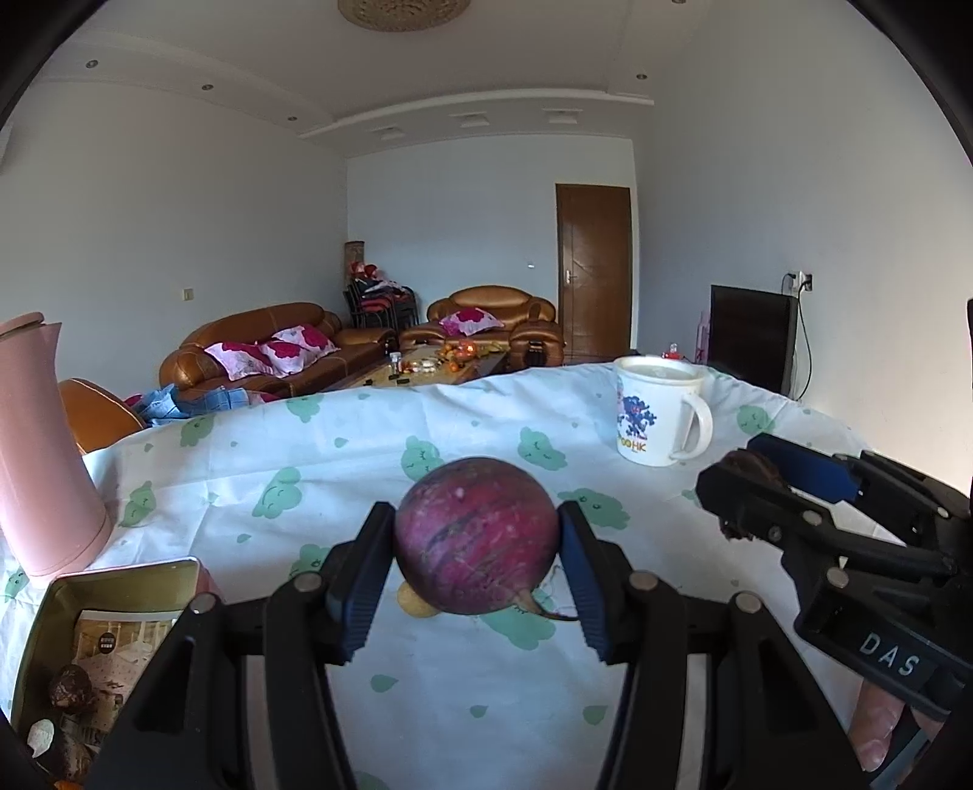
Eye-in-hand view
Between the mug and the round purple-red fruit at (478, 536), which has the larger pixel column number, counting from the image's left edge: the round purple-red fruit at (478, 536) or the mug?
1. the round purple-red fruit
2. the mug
2
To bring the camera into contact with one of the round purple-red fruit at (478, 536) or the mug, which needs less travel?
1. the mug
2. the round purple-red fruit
2
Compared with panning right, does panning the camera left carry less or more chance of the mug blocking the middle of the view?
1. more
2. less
2
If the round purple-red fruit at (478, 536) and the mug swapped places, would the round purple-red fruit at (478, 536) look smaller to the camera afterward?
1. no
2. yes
2
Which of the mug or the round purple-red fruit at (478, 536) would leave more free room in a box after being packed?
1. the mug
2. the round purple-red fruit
2
